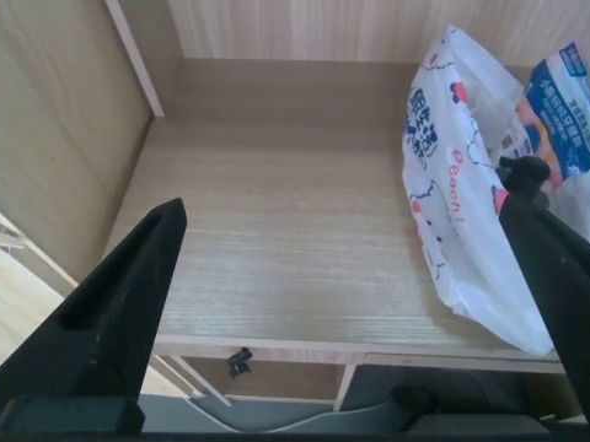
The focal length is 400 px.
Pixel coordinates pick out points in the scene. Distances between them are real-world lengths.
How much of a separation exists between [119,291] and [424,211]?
401mm

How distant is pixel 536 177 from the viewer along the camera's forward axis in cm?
36.8

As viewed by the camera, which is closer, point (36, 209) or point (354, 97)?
point (36, 209)

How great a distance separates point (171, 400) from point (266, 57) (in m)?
0.839

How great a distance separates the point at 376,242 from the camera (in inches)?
18.60

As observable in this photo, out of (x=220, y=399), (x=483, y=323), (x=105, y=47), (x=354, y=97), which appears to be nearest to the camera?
(x=483, y=323)

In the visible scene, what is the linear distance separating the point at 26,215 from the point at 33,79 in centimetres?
12.4

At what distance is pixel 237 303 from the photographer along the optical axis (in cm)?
43.2

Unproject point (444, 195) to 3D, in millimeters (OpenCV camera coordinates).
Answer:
(151, -25, 417)

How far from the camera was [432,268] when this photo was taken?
1.414ft

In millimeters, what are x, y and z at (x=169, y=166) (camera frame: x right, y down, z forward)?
(-165, -71, 541)

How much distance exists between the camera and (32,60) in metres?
0.372

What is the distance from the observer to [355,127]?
0.581 m

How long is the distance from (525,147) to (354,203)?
0.644 ft

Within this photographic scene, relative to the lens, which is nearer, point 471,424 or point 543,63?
point 543,63

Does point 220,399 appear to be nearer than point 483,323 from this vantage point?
No

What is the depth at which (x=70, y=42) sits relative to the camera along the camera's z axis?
16.50 inches

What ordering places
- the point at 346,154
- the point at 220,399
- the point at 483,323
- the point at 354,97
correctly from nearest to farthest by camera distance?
the point at 483,323 → the point at 346,154 → the point at 354,97 → the point at 220,399

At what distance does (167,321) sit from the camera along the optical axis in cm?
42.5

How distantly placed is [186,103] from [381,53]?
310 millimetres

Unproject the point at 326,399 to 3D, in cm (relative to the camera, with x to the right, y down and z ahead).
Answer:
(6.9, 40.4, 92.0)

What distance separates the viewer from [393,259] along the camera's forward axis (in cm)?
46.0

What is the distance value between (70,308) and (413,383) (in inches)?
42.54
